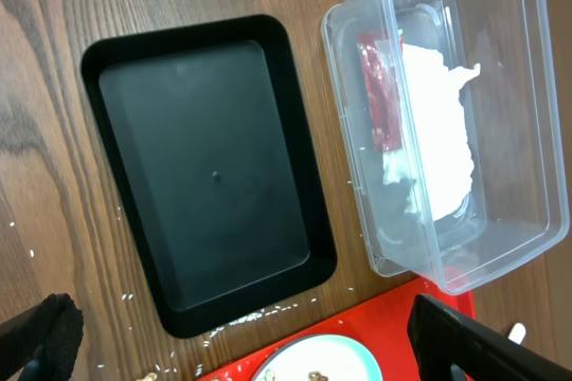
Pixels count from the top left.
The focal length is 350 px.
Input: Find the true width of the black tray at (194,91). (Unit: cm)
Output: It measures about 19.5cm.
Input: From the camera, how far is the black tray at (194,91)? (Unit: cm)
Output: About 33.9cm.
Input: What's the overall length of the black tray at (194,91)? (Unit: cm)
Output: Best guess, 28.3cm.
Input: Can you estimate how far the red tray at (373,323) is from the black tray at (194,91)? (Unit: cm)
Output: Around 34.8cm.
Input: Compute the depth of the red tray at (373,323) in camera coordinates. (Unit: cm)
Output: Approximately 42.6cm.
